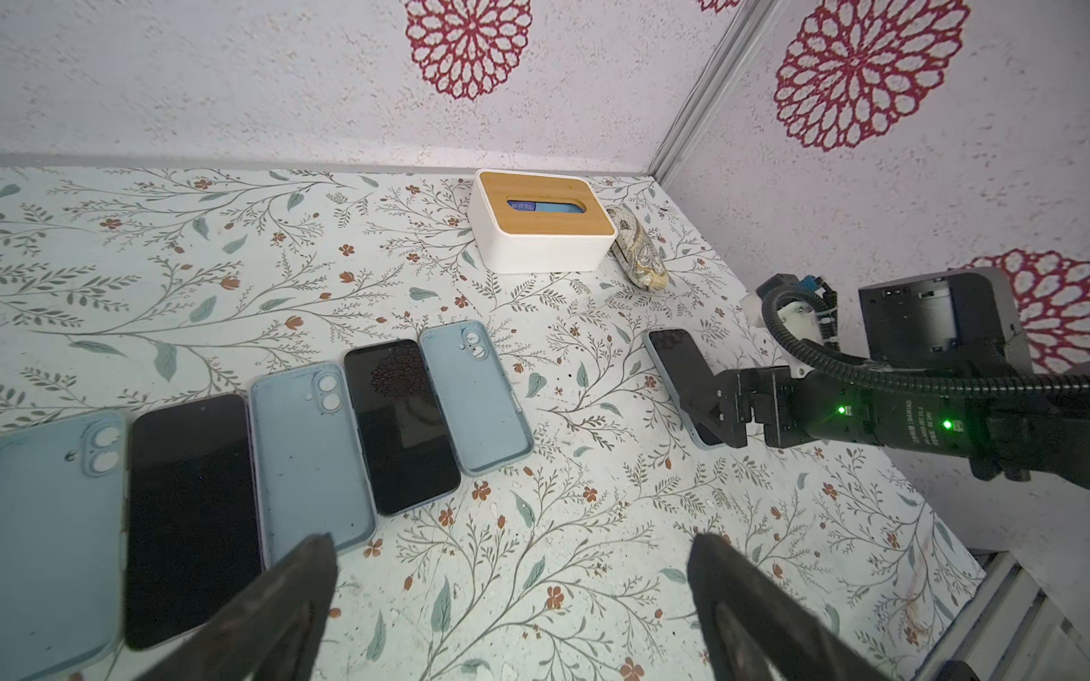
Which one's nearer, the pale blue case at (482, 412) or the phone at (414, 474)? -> phone
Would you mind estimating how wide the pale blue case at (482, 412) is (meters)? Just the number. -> 0.072
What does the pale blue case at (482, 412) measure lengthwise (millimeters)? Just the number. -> 150
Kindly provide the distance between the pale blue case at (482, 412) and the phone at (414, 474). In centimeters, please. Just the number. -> 8.2
